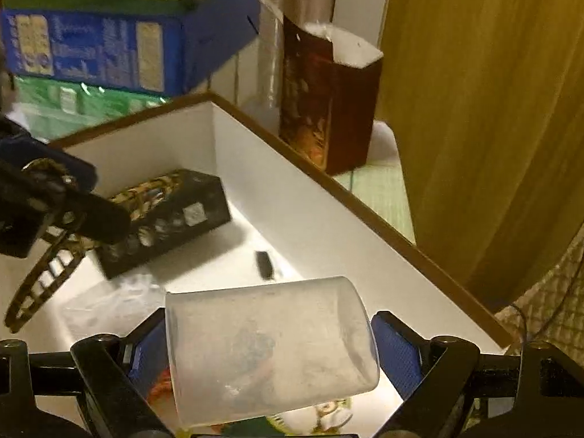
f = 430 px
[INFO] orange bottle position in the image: not in the image
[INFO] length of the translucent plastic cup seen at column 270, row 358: 6.6 centimetres
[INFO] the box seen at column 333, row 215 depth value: 31.4 centimetres
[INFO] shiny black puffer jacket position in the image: not found
